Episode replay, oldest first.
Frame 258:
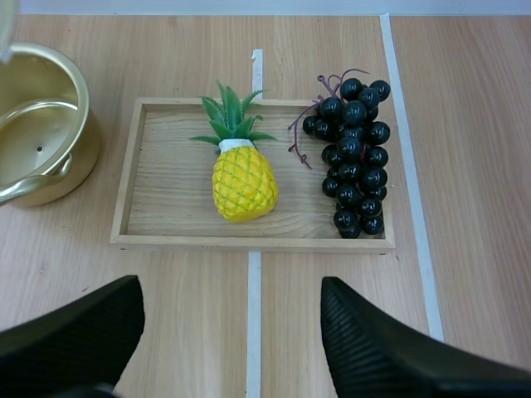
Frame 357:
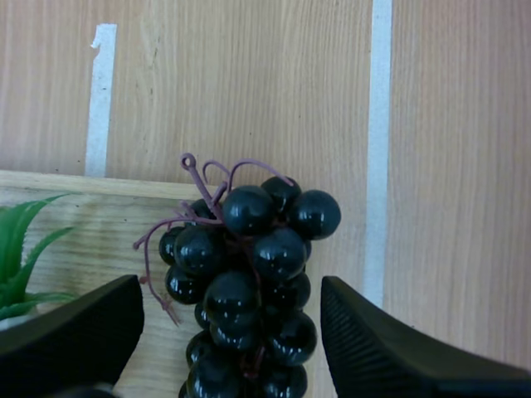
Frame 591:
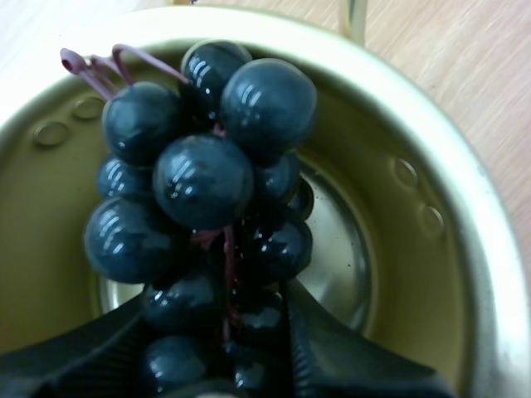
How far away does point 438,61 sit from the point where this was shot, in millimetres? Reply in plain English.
I'd say 144 mm.
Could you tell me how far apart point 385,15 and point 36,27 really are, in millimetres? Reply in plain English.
I'd say 172 mm.
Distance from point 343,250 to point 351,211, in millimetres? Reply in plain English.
Around 18 mm.
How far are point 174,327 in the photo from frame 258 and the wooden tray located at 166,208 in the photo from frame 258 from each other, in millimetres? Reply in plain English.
Around 113 mm.
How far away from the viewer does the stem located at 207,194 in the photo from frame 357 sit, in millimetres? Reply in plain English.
The camera is 146 mm from the stem located at 207,194 in the photo from frame 357.
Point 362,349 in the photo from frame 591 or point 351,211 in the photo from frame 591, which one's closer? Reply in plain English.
Going with point 362,349 in the photo from frame 591.
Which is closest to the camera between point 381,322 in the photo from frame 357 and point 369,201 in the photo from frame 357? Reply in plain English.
Looks like point 381,322 in the photo from frame 357.
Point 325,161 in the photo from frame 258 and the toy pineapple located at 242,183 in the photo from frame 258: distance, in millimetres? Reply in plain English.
About 104 mm, straight-line.
